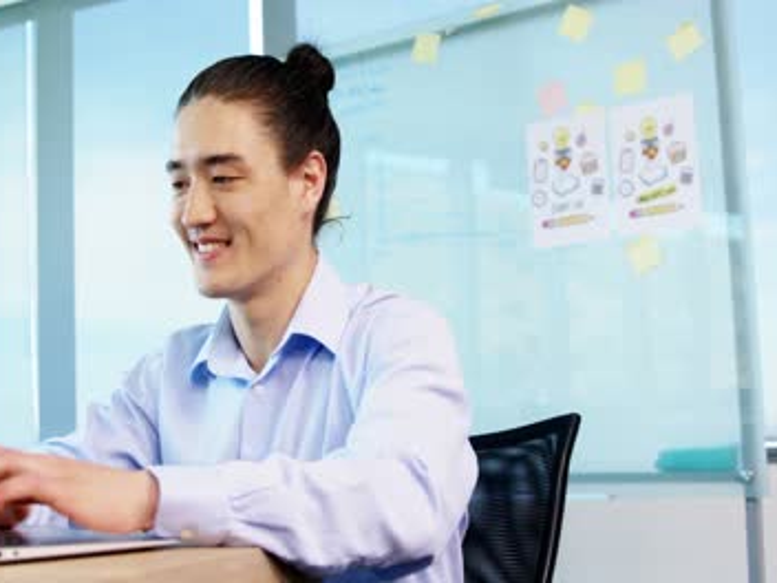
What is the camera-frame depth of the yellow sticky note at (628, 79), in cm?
250.8
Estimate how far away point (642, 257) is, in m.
2.469
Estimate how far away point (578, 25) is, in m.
2.611
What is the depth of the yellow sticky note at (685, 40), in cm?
243.1
